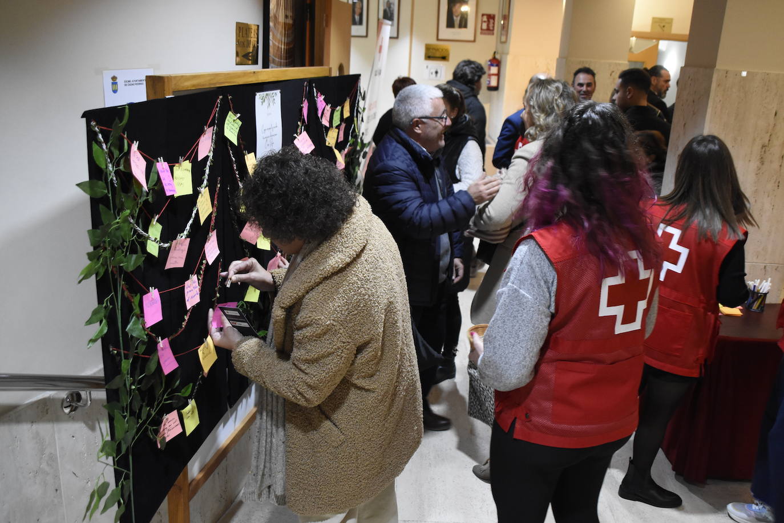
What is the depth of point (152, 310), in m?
1.45
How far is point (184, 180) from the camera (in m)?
1.52
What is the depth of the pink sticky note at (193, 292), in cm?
164.9
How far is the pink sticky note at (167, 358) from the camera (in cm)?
154.5
